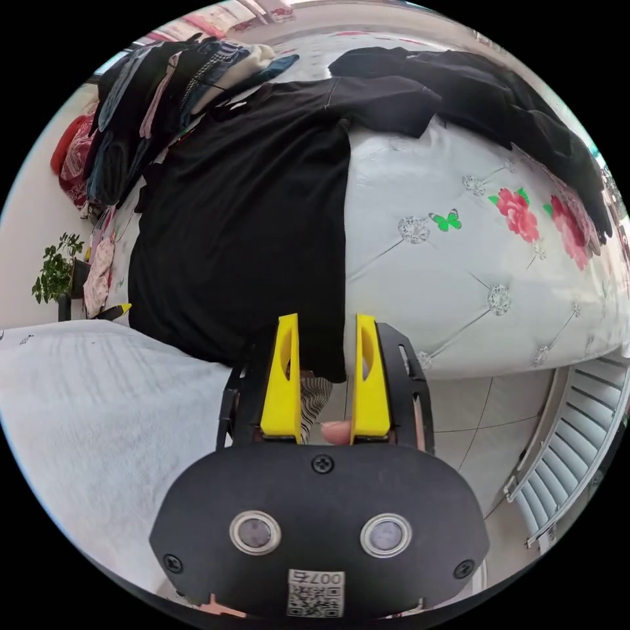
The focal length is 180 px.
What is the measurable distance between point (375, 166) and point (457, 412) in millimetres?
1239

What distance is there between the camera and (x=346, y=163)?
0.181 m

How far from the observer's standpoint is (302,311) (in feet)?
0.644

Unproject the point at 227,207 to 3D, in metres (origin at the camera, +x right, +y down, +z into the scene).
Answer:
(-0.134, -0.171, 0.227)

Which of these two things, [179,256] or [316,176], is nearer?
[316,176]

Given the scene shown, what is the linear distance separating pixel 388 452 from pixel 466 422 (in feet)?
4.270

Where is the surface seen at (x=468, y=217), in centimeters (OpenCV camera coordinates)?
(17.6, -12.0, 14.9)

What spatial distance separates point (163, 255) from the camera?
26.3cm

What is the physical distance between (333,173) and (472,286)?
0.207 metres

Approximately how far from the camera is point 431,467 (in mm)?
39

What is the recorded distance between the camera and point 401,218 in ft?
0.560

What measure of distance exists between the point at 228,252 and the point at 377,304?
0.655ft

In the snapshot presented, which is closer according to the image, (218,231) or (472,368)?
(472,368)

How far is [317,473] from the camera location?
0.041 meters

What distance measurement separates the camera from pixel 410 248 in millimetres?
169

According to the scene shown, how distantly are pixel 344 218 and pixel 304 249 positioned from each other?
57 mm

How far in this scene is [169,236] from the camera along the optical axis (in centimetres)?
26.3

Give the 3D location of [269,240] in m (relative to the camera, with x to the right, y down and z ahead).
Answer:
(-0.057, -0.098, 0.207)

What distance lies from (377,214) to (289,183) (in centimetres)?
12.1

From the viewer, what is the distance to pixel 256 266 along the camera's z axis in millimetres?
211

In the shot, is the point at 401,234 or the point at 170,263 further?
the point at 170,263
